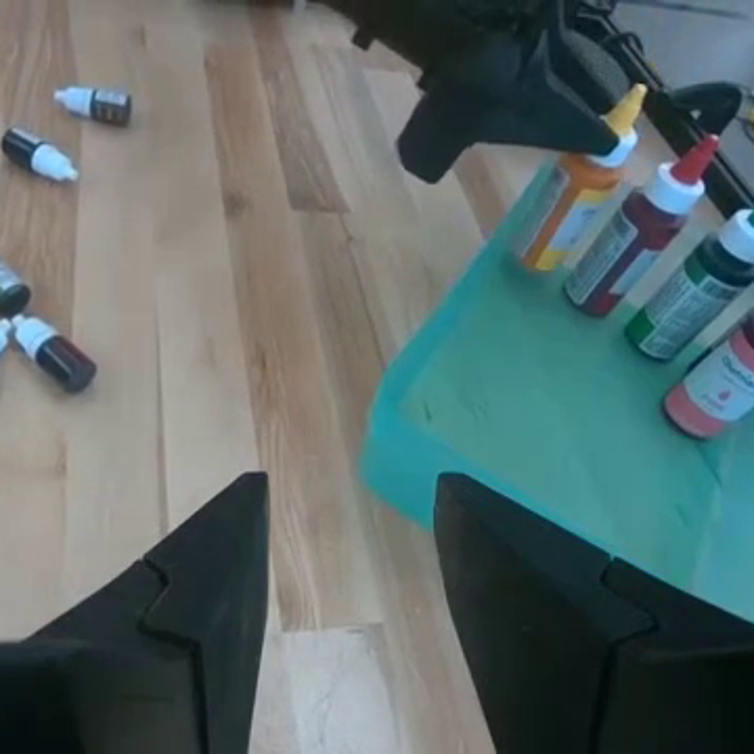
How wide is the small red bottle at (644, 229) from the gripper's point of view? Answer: 0.031 m
